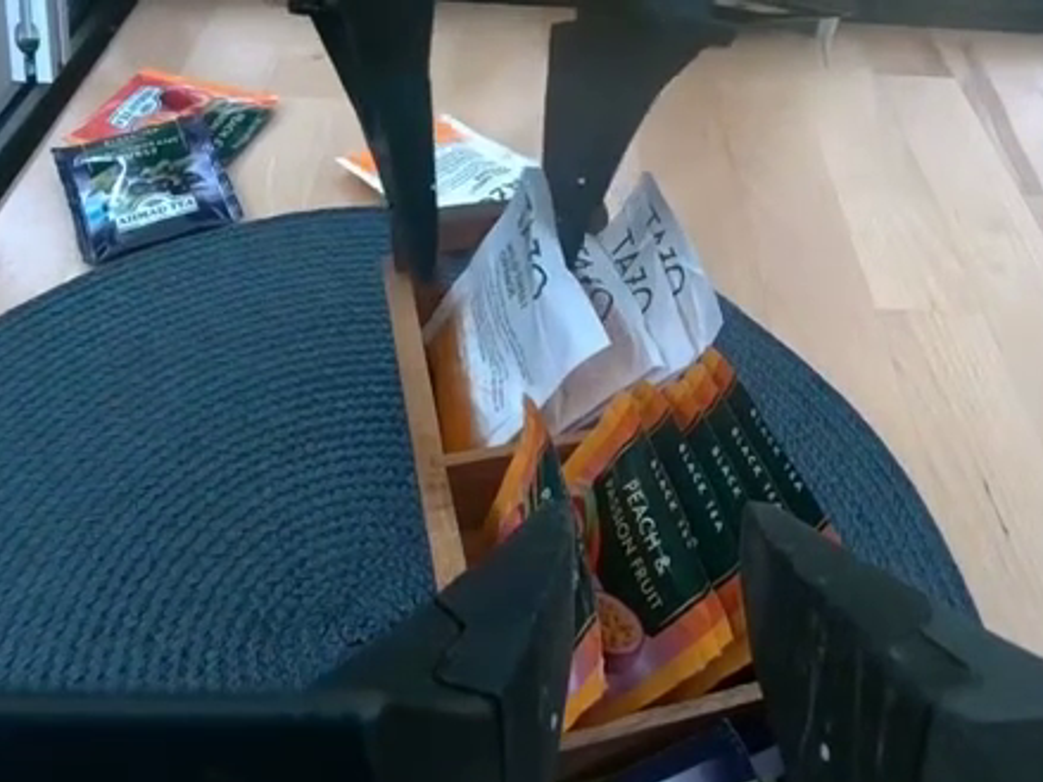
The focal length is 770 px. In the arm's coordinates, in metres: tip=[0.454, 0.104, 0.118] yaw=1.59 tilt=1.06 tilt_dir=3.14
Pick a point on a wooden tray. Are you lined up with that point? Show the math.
Wooden tray: pixel (459, 476)
Spot straight below the gripper: (621, 741)
Error right in the picture ≈ -0.043 m
Error up in the picture ≈ 0.069 m
Picture right, in the arm's axes = (cos(yaw), sin(yaw)) = (cos(1.59), sin(1.59)) = (-0.019, 1.000)
Picture up, in the arm's axes = (-sin(yaw), cos(yaw)) = (-1.000, -0.019)
Move = error right * picture right + error up * picture up = -0.043 * (-0.019, 1.000) + 0.069 * (-1.000, -0.019) = (-0.068, -0.044) m
Target = tip + move = (0.454, 0.104) + (-0.068, -0.044) = (0.386, 0.060) m
Length of the move = sqrt((-0.068)^2 + (-0.044)^2) = 0.081 m
Lined up (within 0.02 m)? 0.081 >= 0.02, so no
